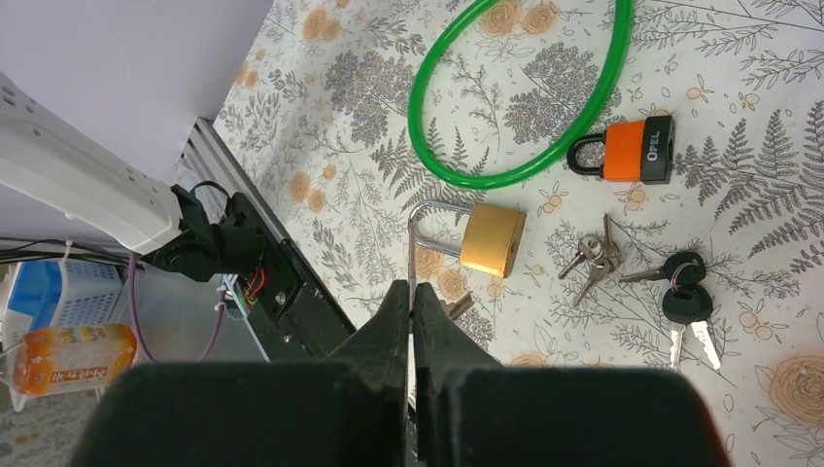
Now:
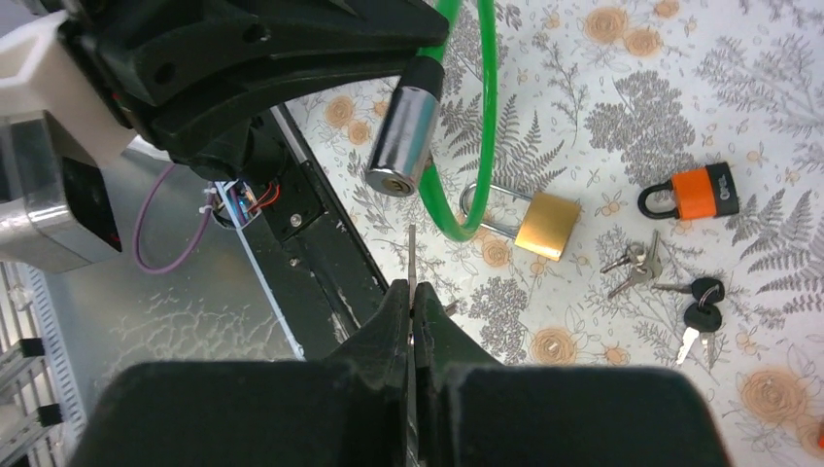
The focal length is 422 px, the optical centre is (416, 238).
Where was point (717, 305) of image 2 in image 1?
[702, 283]
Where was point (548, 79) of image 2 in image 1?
[460, 90]
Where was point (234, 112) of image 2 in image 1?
moved
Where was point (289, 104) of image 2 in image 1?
[262, 193]
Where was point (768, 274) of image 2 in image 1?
[756, 229]
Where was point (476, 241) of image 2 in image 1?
[431, 277]
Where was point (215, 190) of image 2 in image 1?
[224, 287]
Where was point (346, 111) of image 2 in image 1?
[304, 184]
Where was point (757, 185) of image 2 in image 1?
[709, 124]
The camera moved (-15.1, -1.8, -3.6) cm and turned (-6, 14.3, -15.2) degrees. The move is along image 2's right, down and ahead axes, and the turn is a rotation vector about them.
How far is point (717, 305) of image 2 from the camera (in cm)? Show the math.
In image 1: (702, 283)
Lens distortion: small
Corrected for the turn = (702, 283) rotated by (6, -14.3, 15.2) degrees = (554, 287)
Parallax in x = 554 - 717 = -163 px
Pixels from centre = 554 - 416 = 138 px
Depth = (focal length * move right - pixels from centre * move ahead) / parallax = (422 * (-15.1) - 138 * (-3.6)) / (-163) = (-6372.2 - (-496.8)) / (-163) = -5875.4 / (-163) = 36.0 cm
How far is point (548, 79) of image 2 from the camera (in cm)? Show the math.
In image 1: (460, 90)
Lens distortion: small
Corrected for the turn = (460, 90) rotated by (6, -14.3, 15.2) degrees = (400, 43)
Parallax in x = 400 - 548 = -148 px
Pixels from centre = 400 - 416 = -16 px
Depth = (focal length * move right - pixels from centre * move ahead) / parallax = (422 * (-15.1) - (-16) * (-3.6)) / (-148) = (-6372.2 - 57.6) / (-148) = -6429.8 / (-148) = 43.4 cm
